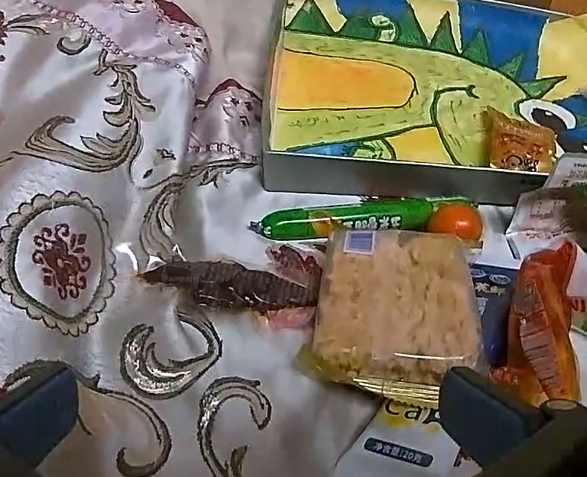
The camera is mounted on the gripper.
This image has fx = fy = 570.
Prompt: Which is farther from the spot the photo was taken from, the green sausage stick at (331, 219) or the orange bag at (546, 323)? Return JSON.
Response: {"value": "green sausage stick"}

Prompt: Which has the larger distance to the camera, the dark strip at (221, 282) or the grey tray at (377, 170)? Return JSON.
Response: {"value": "grey tray"}

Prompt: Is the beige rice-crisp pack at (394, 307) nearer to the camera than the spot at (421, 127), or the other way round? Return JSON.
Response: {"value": "beige rice-crisp pack at (394, 307)"}

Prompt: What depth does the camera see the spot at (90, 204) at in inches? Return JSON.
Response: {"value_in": 10.9}

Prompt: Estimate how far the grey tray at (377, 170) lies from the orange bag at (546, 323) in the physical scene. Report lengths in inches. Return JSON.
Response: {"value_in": 6.2}

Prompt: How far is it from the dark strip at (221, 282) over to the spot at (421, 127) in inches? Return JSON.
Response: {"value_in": 9.1}

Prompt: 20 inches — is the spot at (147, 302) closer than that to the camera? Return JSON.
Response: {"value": true}

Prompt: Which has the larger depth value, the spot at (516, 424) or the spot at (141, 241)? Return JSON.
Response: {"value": "spot at (141, 241)"}

